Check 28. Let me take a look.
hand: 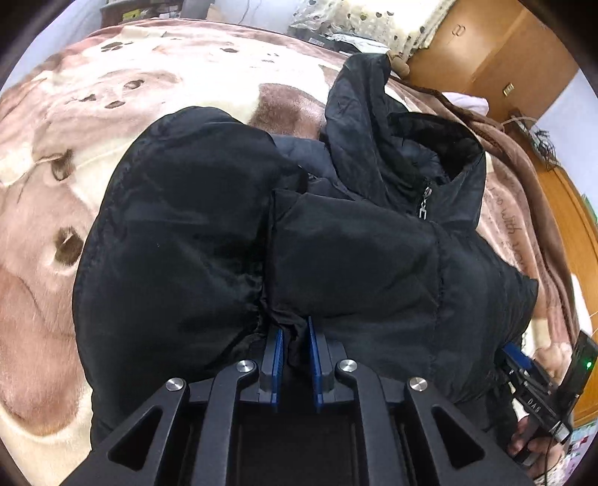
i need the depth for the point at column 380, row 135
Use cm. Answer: 20.2
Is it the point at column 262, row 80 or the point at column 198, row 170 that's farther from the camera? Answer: point at column 262, row 80
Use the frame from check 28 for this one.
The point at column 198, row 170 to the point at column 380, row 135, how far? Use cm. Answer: 19.4
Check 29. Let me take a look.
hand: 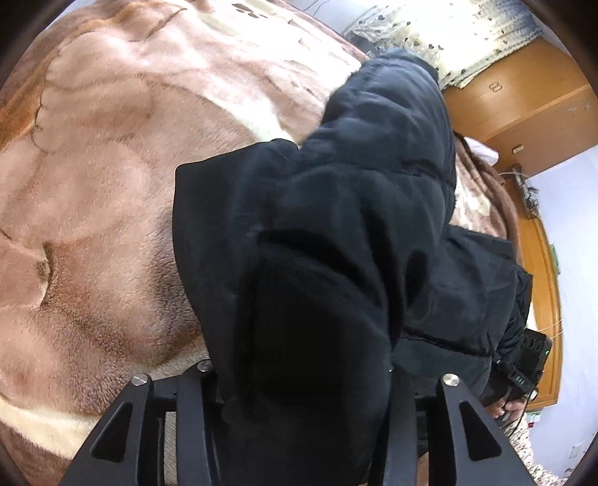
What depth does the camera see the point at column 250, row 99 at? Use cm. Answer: 21.8
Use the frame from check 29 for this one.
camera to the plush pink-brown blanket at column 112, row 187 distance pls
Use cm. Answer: 12.0
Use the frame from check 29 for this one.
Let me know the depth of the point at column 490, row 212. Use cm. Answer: 74.1
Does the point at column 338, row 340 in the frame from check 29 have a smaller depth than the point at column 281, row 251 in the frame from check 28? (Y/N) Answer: Y
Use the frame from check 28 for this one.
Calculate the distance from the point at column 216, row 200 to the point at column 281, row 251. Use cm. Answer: 3.8
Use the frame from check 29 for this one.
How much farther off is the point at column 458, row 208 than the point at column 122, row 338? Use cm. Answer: 47.6
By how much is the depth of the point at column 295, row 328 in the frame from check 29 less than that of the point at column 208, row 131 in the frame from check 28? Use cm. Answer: 2.6
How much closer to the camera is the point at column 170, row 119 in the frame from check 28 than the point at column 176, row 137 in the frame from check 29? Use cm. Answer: 6.1
